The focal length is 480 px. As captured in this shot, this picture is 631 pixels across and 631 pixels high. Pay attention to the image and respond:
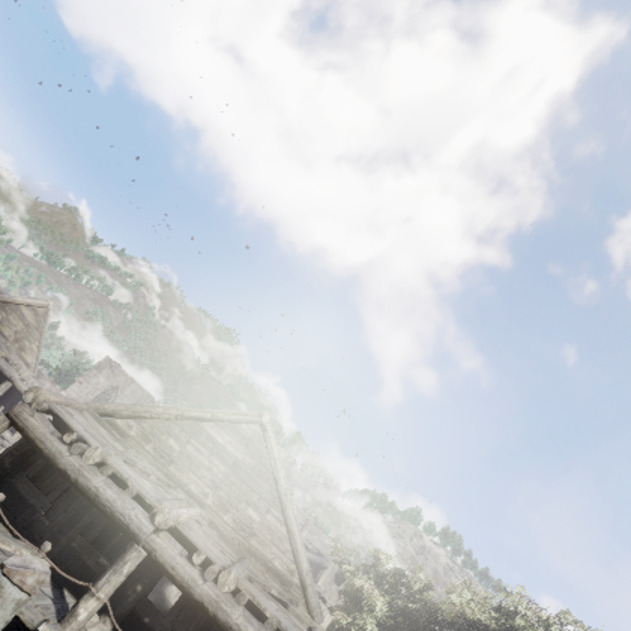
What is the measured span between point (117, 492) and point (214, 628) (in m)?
4.09

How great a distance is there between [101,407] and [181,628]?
6.12 meters

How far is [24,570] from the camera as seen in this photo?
5847 mm

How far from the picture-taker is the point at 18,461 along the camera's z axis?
12837 mm

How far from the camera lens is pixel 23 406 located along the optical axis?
11.6 m

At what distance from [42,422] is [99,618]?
453 centimetres

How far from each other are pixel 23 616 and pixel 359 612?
15400 millimetres

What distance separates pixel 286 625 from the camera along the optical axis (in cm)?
1033

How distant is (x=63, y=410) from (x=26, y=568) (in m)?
7.11

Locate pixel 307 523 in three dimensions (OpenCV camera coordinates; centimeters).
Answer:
(-55, 1377, 3277)

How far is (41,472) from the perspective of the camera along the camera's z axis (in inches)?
514

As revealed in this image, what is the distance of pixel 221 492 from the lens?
13.5 meters

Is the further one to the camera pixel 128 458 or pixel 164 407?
pixel 164 407

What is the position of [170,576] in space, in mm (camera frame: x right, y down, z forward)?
(-3015, 5398, 10338)

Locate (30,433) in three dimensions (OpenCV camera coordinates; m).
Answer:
(-6.56, 2.70, 11.30)

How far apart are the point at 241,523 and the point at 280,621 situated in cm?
319

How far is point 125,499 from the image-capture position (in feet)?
35.6

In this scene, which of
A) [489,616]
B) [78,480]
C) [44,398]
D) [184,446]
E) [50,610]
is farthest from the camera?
[489,616]

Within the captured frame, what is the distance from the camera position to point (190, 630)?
38.4ft

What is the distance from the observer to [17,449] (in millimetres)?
12844

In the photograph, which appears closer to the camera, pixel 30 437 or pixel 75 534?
pixel 30 437

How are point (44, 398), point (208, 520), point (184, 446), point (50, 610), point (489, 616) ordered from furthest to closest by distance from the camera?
point (489, 616) → point (184, 446) → point (208, 520) → point (44, 398) → point (50, 610)
